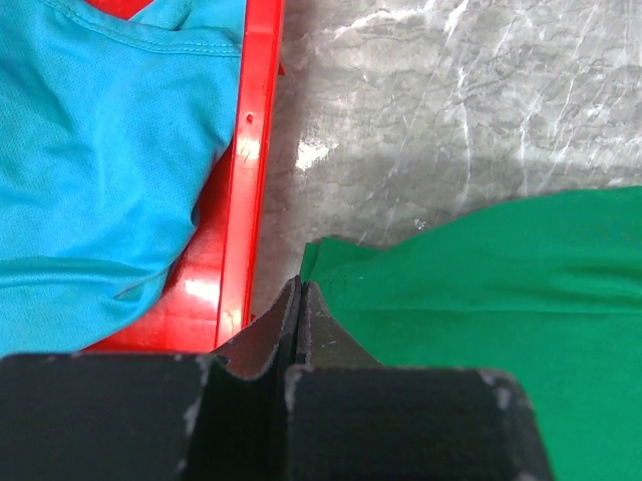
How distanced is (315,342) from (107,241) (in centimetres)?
17.6

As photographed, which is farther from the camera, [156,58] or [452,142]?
[452,142]

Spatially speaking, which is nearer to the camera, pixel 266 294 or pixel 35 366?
pixel 35 366

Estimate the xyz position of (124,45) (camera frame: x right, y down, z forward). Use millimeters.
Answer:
(-107, -109, 214)

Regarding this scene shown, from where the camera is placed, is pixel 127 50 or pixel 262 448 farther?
pixel 127 50

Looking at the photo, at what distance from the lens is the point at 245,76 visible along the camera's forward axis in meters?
0.16

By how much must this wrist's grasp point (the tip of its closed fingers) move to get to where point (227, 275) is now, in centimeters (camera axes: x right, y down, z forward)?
(-3.4, -0.4, 2.2)

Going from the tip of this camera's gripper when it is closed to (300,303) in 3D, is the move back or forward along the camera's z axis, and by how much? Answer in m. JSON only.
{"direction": "back", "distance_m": 0.030}

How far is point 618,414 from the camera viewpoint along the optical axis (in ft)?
0.85

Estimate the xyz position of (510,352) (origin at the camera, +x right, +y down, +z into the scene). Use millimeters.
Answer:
(124, 71, 253)

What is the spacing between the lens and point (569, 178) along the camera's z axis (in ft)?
0.77

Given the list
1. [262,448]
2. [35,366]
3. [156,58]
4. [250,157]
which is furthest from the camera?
[156,58]

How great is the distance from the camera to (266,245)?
247 mm

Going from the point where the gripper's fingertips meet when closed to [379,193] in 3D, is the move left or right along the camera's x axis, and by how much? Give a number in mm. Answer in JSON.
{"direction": "right", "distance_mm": 42}

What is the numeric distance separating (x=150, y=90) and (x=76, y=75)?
4.7 cm

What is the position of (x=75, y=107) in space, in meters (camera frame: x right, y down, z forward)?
(-0.137, -0.076, 0.218)

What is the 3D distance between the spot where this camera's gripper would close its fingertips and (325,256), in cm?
9.4

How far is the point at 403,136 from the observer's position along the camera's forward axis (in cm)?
23.3

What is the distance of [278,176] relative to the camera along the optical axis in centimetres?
24.0

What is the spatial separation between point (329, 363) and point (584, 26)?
252 millimetres

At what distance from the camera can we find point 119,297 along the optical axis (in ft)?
0.75

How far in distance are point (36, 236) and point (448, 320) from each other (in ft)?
0.82

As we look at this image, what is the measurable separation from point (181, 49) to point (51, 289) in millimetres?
150

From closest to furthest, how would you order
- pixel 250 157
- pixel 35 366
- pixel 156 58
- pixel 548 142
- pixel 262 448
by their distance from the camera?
pixel 35 366, pixel 262 448, pixel 250 157, pixel 156 58, pixel 548 142

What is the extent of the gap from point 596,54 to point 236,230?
226mm

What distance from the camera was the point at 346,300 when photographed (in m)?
0.24

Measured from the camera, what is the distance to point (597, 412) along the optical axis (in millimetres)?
258
